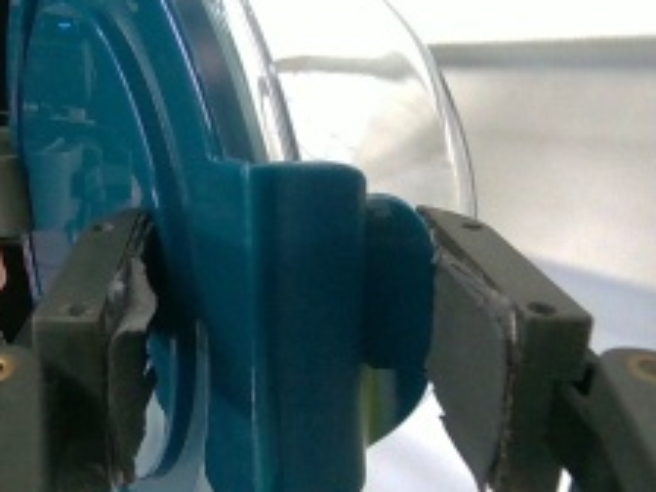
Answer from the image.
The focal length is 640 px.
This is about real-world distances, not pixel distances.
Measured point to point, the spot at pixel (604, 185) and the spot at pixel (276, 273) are 0.29 metres apart.
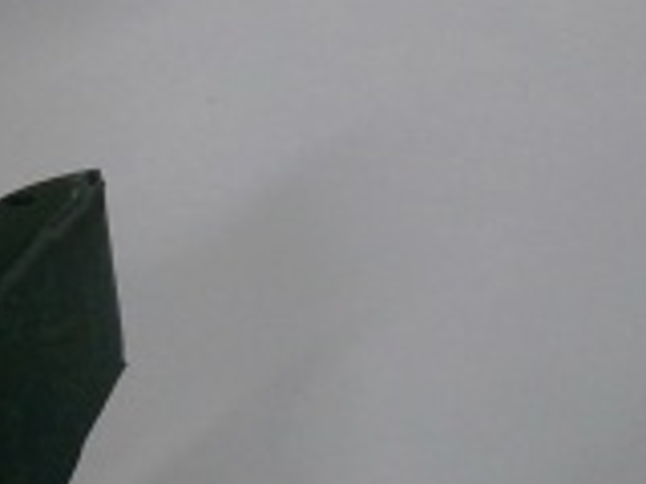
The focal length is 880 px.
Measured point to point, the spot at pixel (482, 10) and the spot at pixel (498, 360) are 0.10 metres apart.
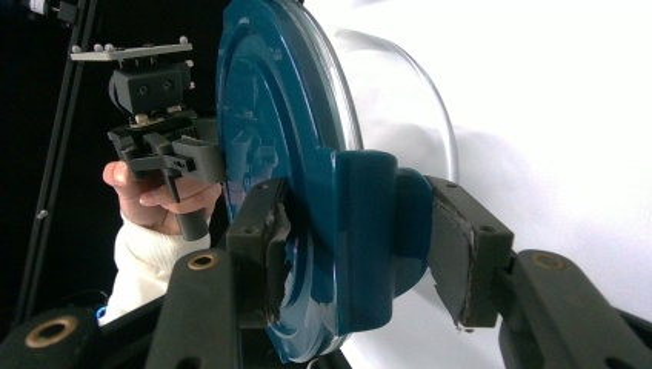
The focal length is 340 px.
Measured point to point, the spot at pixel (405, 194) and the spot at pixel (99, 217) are 1.16 metres apart.
